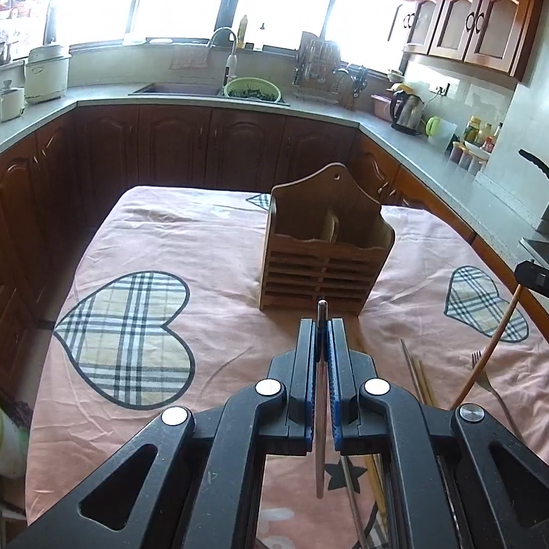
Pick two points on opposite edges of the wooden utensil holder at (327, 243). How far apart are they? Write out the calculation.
Actual size ≈ 16.1 cm
Opposite edges: (265, 234), (393, 243)
Apparent size = √((393 − 265)² + (243 − 234)²) = 128 px
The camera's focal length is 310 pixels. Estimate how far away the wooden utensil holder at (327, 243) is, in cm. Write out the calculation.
Distance = focal length × actual size / apparent size = 310 × 16.1 / 128 = 39.0 cm
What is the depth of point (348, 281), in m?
0.419
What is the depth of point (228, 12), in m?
1.376
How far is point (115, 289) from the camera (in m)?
0.376
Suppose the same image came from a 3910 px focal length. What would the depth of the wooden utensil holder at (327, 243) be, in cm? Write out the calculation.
Distance = focal length × actual size / apparent size = 3910 × 16.1 / 128 = 491.8 cm
